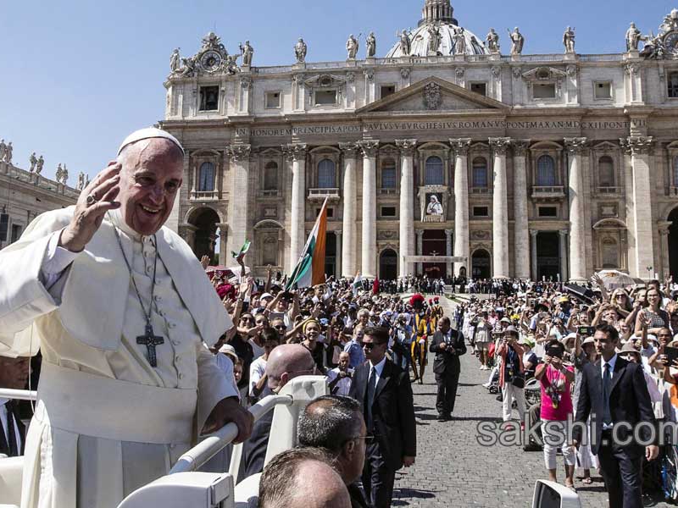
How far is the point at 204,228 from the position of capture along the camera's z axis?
46.6 meters

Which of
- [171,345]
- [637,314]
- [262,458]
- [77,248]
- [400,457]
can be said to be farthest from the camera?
[637,314]

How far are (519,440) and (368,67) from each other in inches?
1484

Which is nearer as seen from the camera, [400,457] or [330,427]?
[330,427]

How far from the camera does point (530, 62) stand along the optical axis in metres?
40.6

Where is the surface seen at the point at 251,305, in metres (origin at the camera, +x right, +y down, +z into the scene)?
(-2.11, 1.24, 13.07)

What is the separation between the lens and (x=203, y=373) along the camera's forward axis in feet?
7.65

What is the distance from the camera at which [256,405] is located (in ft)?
7.23

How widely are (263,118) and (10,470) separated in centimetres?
4232

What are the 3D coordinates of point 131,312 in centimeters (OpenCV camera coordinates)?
(-79, 22, 208)

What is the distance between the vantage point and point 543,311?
17.1 m

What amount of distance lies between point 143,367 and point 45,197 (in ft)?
136

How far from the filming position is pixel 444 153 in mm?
40558

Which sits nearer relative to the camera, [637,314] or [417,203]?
[637,314]

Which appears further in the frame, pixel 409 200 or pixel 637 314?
pixel 409 200

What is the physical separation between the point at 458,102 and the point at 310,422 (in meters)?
40.6

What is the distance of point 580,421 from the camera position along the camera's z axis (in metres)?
5.83

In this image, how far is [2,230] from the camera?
108 feet

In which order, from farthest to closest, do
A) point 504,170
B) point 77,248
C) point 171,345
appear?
point 504,170, point 171,345, point 77,248

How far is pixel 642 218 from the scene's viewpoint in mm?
37862

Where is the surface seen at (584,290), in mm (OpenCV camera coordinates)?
(10767, 1616, 23311)

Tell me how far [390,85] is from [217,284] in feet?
106

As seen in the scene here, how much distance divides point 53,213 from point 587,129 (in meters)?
43.4
